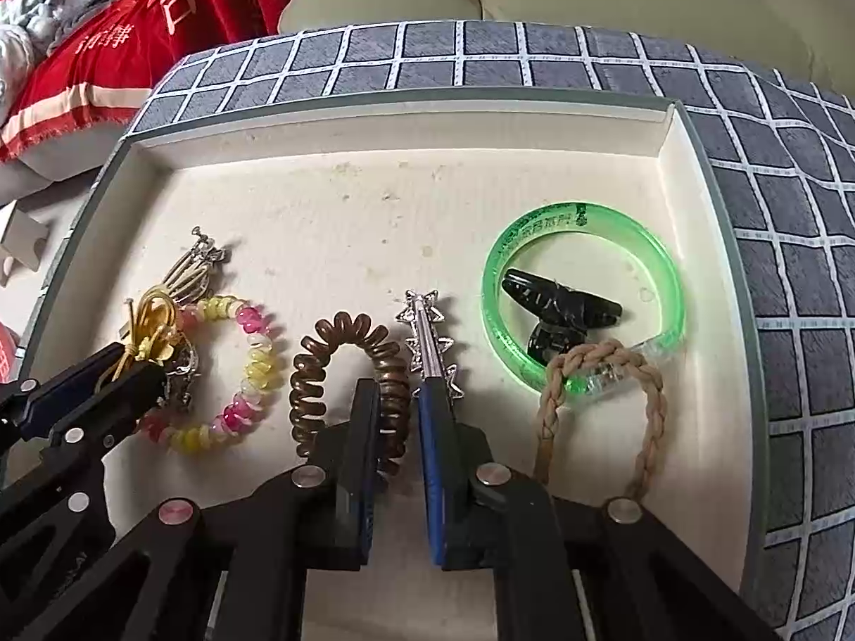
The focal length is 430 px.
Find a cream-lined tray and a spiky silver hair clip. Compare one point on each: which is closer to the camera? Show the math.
Cream-lined tray: pixel (350, 202), depth ≈ 18.9 cm
Spiky silver hair clip: pixel (428, 348), depth ≈ 14.1 cm
Compare the depths: 14.1 < 18.9
Answer: spiky silver hair clip
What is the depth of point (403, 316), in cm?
15.6
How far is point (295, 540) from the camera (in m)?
0.060
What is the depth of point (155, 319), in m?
0.162
